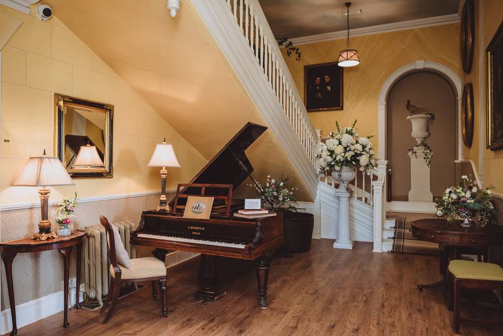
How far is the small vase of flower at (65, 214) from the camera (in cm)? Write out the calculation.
Opposite edges: (75, 192), (68, 235)
Real size ≈ 38.7 cm
Size in pixels = √((75 − 68)² + (235 − 192)²) = 44 px
Focal length ≈ 370 px
Depth = focal length × real size / size in pixels = 370 × 38.7 / 44 = 325.4 cm
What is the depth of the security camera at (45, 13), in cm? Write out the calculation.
Opposite edges: (35, 12), (53, 12)
Real size ≈ 15.3 cm
Size in pixels = 53 − 35 = 18 px
Depth = focal length × real size / size in pixels = 370 × 15.3 / 18 = 314.5 cm
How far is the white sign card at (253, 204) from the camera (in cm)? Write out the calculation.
Opposite edges: (244, 204), (261, 204)
Real size ≈ 16.5 cm
Size in pixels = 261 − 244 = 17 px
Depth = focal length × real size / size in pixels = 370 × 16.5 / 17 = 359.1 cm
